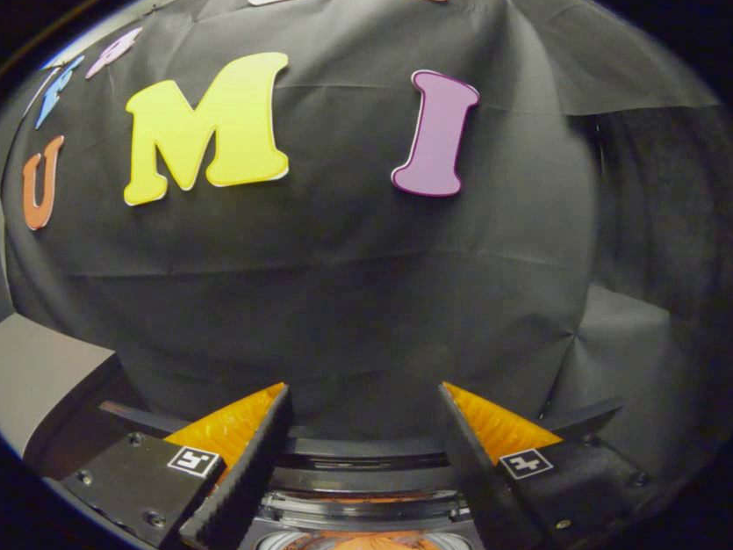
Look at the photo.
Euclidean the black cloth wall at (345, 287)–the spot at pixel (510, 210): 37.6 cm
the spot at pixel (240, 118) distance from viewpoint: 38.5 cm
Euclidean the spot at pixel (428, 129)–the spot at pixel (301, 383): 71.3 cm
